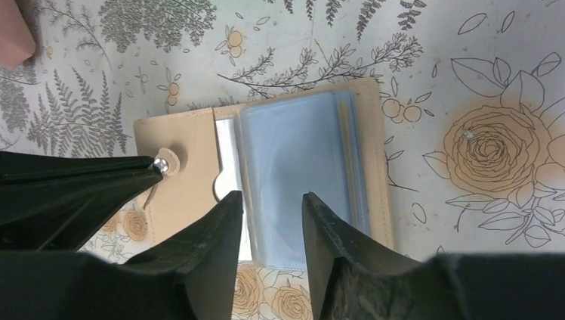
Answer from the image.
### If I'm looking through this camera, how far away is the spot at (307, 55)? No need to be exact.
Around 18 centimetres.

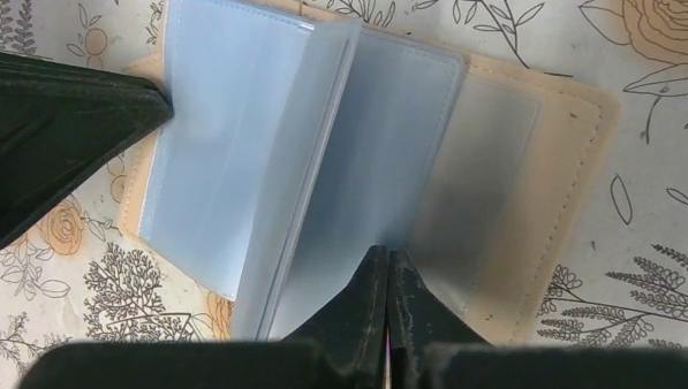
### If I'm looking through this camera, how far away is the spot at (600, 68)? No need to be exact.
Around 12 centimetres.

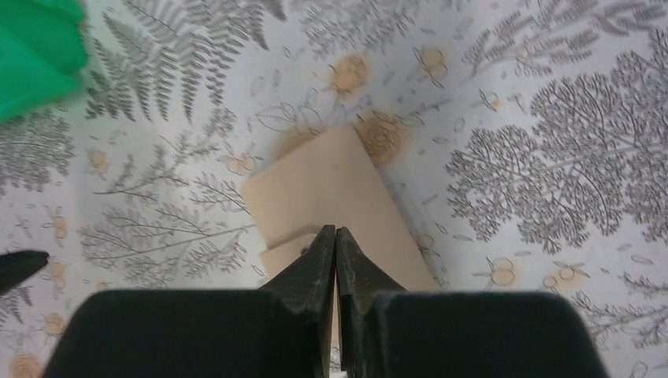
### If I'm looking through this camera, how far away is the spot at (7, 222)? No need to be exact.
Around 26 centimetres.

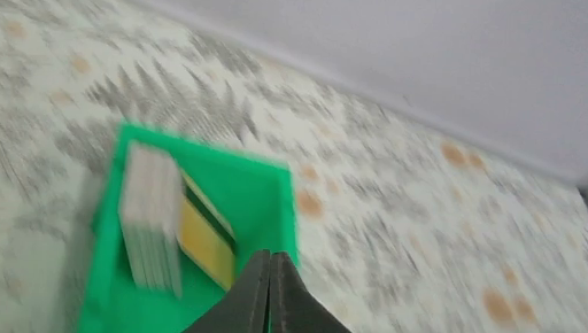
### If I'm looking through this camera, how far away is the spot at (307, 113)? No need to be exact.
Around 53 centimetres.

